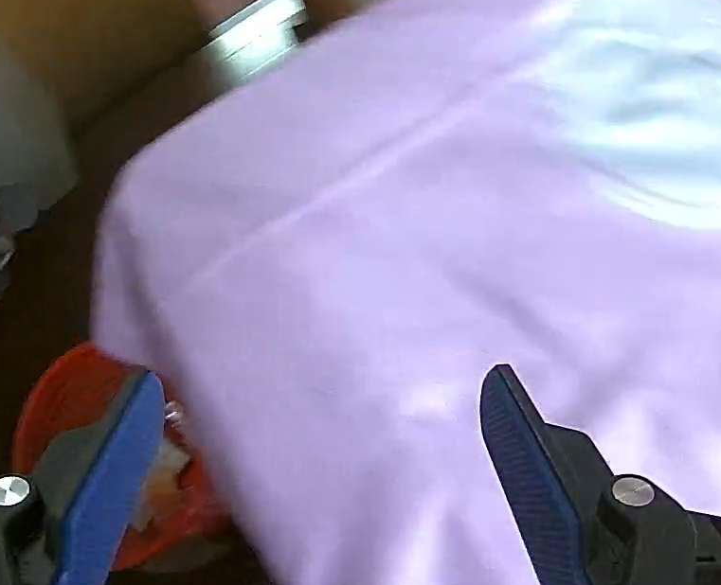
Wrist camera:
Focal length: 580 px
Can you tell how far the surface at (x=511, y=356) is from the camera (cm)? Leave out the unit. 22.5
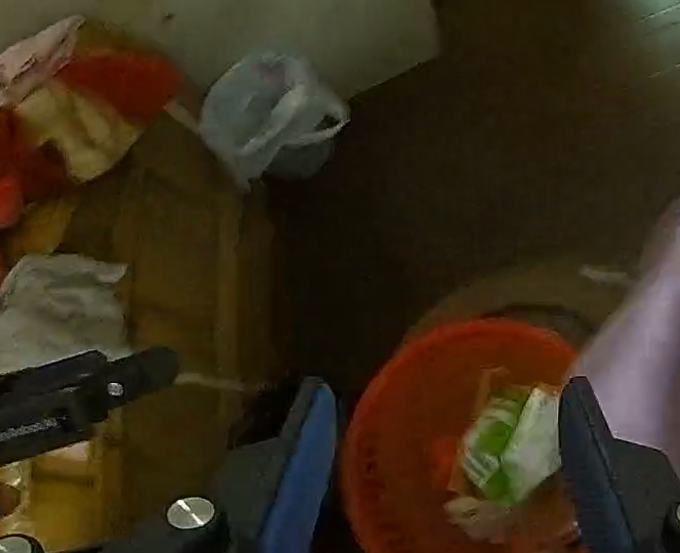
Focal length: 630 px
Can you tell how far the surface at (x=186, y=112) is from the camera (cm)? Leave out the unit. 127.5
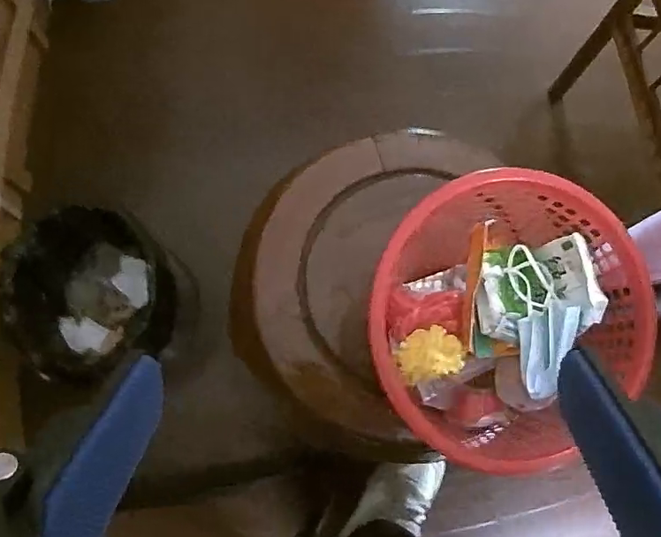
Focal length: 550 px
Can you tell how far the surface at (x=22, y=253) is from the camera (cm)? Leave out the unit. 66.2
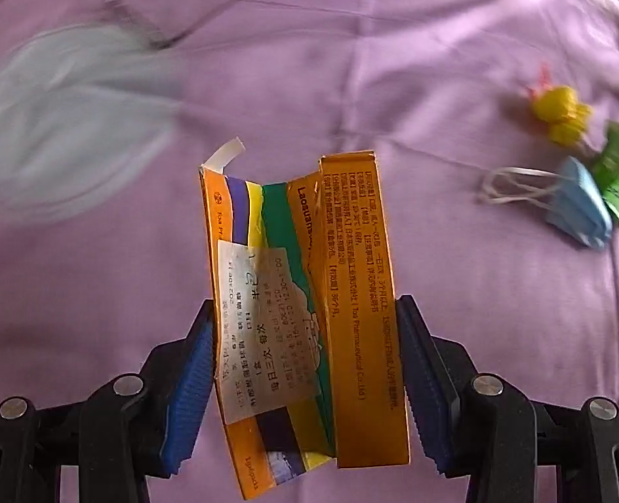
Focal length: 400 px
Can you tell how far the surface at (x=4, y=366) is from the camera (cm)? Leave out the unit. 16.3
